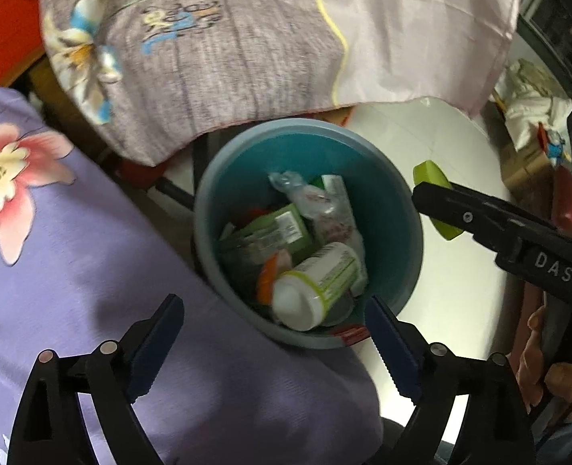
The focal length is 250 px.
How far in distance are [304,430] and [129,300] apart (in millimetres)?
120

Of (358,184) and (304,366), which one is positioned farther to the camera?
(358,184)

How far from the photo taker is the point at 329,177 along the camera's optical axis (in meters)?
0.306

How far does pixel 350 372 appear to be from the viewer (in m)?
0.196

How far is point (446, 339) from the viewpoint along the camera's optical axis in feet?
2.141

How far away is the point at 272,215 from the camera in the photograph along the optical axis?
0.278 metres

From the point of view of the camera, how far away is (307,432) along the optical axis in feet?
0.341

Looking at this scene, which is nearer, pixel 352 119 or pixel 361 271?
pixel 361 271

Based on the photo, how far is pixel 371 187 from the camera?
28.8cm

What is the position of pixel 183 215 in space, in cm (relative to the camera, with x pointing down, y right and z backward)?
(-4.6, -27.9, -63.0)

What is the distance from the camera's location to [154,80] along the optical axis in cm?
23.0

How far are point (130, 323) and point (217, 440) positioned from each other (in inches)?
3.05

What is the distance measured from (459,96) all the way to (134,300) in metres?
0.628

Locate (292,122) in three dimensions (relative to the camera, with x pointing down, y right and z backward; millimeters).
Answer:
(-119, 8, -249)

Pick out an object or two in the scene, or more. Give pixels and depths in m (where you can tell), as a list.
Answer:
- grey-pink cloth [239, 52]: 0.232 m
- teal bin [399, 233]: 0.261 m
- green band [431, 173]
- purple floral cushion [59, 252]

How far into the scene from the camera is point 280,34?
9.62 inches

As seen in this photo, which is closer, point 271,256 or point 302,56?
point 271,256
